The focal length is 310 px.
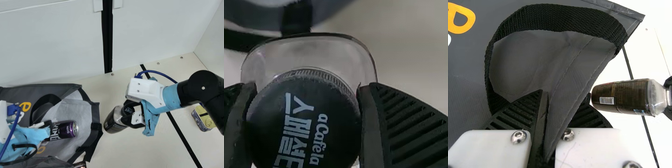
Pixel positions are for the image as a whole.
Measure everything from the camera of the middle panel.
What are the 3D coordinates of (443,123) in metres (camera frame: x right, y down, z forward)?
(0.031, 0.012, 0.092)

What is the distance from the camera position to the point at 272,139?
9.8 centimetres

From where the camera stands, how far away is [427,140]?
3.31 inches

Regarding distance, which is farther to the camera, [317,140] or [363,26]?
[363,26]

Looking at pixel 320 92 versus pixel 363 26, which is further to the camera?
pixel 363 26

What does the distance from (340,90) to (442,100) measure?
28.2cm

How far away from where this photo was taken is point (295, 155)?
3.88 inches

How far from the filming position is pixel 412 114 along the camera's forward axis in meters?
0.098

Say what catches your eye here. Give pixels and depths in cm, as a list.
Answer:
- black cap (304, 138): 9.8 cm

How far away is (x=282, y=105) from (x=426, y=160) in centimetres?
4.5

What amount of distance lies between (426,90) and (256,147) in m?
0.286

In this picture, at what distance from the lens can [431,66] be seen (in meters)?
0.361

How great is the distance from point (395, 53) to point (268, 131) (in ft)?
0.931

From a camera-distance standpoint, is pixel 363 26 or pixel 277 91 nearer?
pixel 277 91

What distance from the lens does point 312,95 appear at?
9.6 centimetres

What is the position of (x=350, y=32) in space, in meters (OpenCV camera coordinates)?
(0.017, -0.061, 0.364)

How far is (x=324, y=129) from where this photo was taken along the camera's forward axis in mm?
98

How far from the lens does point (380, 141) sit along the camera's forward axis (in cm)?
8.5
